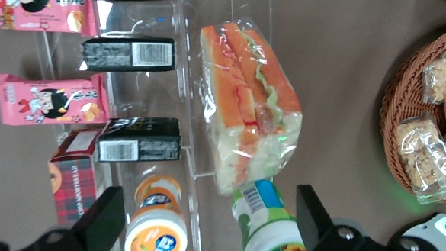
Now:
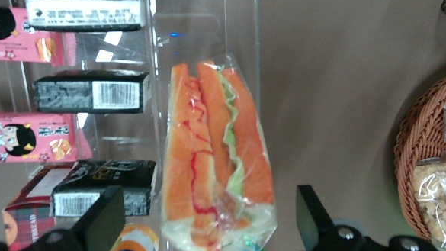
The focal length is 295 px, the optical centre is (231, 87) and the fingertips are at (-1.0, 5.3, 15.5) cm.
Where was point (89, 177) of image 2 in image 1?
[126, 128]
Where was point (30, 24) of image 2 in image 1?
out of view
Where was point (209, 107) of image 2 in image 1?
[239, 56]
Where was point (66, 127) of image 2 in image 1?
[95, 91]
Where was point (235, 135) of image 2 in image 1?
[264, 74]
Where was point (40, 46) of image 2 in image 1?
[70, 18]
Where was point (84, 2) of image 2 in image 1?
out of view
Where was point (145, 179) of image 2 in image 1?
[174, 130]
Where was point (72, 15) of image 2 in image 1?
out of view
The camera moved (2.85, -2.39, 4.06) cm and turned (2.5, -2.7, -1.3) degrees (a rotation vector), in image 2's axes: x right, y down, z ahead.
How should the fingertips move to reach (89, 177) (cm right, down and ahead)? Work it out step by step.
In image 1: (126, 128)
Lens distortion: small
Corrected for the turn = (126, 128) rotated by (-2.5, 2.7, 1.3) degrees = (140, 138)
Shift in x = 140 - 89 = 51 px
Pixels from centre = 140 - 231 = -91 px
Depth = (focal length * move right - pixels from centre * move ahead) / shift = (295 * 2.85 - (-91) * 4.06) / 51 = (840.75 - (-369.46)) / 51 = 1210.21 / 51 = 23.7 cm
Right of the camera = (x - centre x) * depth / focal length = (89 - 231) * 23.7 / 295 = -11.4 cm
Down from the camera = (y - centre y) * depth / focal length = (177 - 87) * 23.7 / 295 = 7.2 cm
From the fingertips = (right, down, depth) - fingertips = (-11.4, 7.2, 23.7) - (-1.0, 5.3, 15.5) = (-10.4, 1.9, 8.2) cm
Between the fingers? no
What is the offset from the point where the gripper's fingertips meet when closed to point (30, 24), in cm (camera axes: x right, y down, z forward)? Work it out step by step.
In image 1: out of view, so can't triangulate
Estimated depth: about 19.3 cm
Right of the camera: about -13.3 cm
Down from the camera: about -4.2 cm
From the fingertips = (right, down, depth) - fingertips = (-13.3, -4.2, 19.3) - (-1.0, 5.3, 15.5) = (-12.3, -9.5, 3.8) cm
Between the fingers? no
